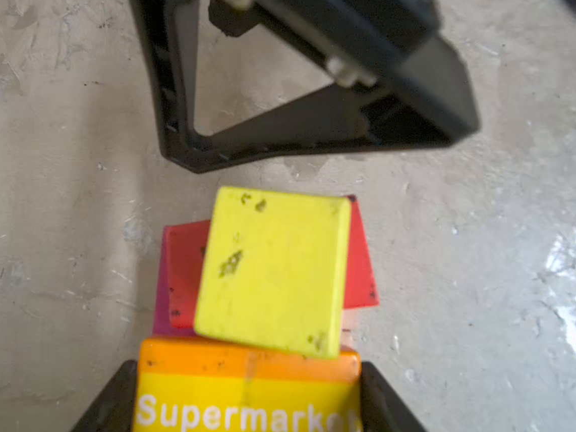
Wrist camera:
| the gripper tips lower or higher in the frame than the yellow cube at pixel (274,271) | lower |
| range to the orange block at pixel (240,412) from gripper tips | 0.008 meters |
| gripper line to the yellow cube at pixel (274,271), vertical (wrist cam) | up by 0.044 meters |
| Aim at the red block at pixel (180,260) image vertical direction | up |
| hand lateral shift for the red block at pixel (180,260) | left by 0.020 meters |
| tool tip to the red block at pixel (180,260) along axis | 0.024 meters |
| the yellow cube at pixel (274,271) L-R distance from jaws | right by 0.006 meters |
